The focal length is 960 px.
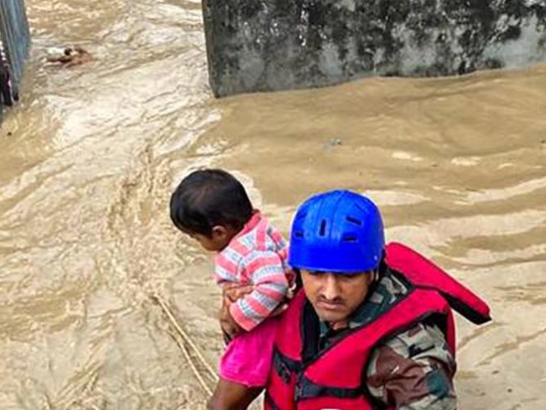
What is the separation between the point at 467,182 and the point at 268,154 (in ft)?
3.10

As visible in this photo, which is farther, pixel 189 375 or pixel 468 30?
pixel 468 30

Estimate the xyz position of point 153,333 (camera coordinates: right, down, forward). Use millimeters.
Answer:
(-436, 475, 3589)

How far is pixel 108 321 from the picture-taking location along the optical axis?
3.67m

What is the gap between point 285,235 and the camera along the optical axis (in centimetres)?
397

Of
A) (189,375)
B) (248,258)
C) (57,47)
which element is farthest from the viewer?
(57,47)

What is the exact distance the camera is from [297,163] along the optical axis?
441cm

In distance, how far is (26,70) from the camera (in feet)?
18.0

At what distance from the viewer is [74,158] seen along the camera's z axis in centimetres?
467

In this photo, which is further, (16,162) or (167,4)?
(167,4)

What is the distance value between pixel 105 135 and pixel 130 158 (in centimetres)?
27

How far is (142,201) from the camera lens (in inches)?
170

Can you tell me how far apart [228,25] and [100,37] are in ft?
4.85

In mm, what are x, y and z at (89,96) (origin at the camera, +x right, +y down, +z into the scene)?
(-976, -581, 5203)

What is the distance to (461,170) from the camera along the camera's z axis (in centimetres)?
427

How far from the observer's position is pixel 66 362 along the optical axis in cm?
351

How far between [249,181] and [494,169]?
111cm

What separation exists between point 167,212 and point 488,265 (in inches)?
55.3

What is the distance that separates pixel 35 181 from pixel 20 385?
1.33m

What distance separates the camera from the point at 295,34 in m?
4.83

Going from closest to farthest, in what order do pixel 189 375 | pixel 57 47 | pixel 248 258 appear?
pixel 248 258
pixel 189 375
pixel 57 47

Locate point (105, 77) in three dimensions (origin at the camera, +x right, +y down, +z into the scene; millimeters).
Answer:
(-931, -712, 5421)
